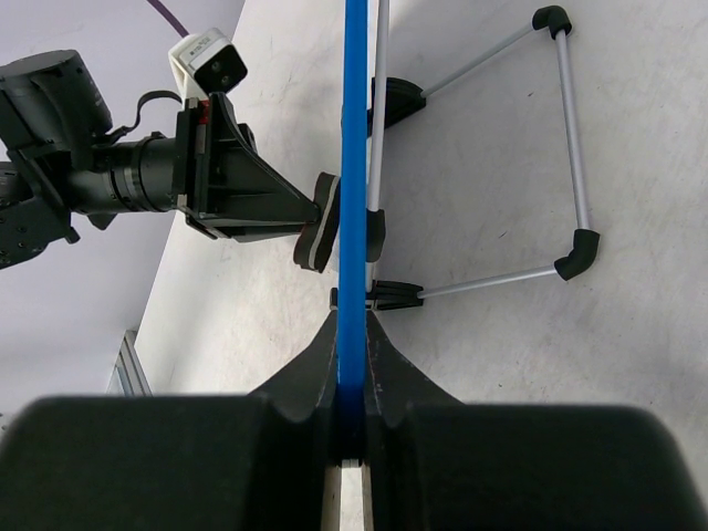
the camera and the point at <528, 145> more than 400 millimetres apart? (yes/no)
No
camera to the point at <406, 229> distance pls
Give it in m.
Somewhere near 0.302 metres.
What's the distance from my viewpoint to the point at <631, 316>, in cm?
Looks like 18.6 centimetres.
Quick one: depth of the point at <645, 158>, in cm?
19.4 centimetres from the camera.
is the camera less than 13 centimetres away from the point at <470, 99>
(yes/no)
No
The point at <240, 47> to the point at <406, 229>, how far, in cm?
It's about 51.7 centimetres.
